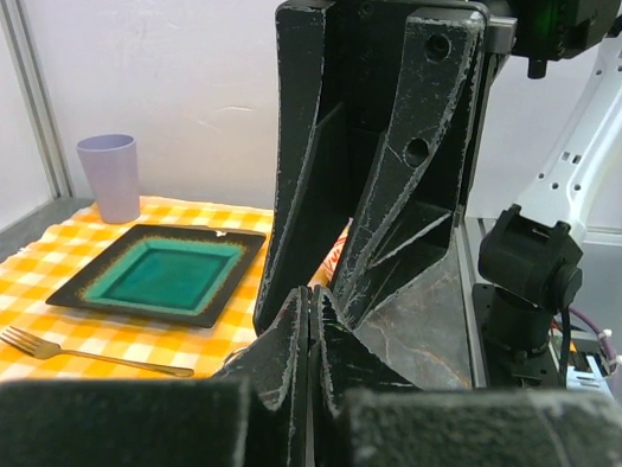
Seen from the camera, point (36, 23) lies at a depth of 76.0 centimeters.
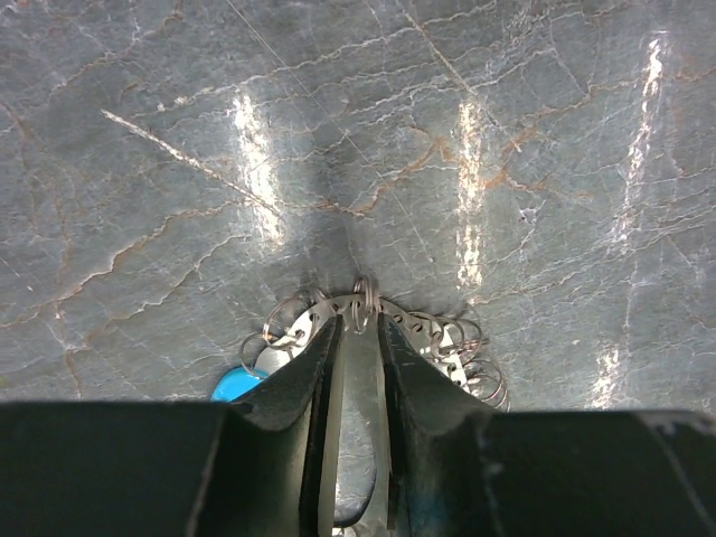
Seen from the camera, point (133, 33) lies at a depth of 13.3 centimeters.
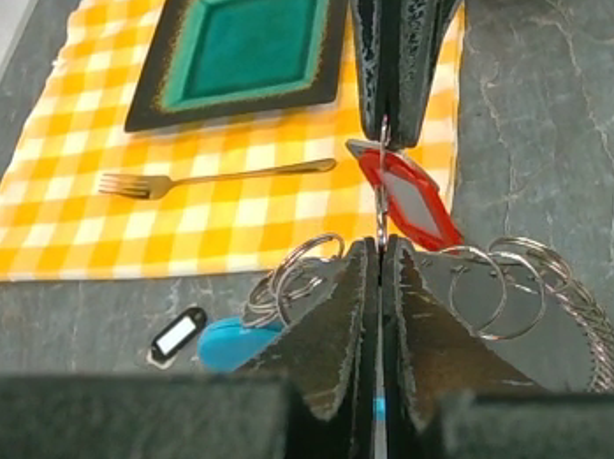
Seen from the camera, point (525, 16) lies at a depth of 54.0 centimeters.
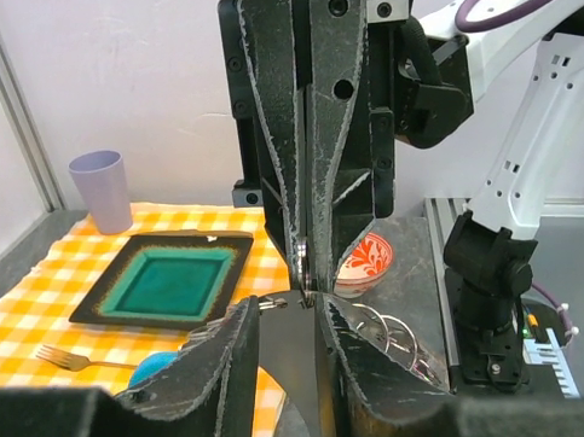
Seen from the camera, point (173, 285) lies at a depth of 67.3 centimeters.
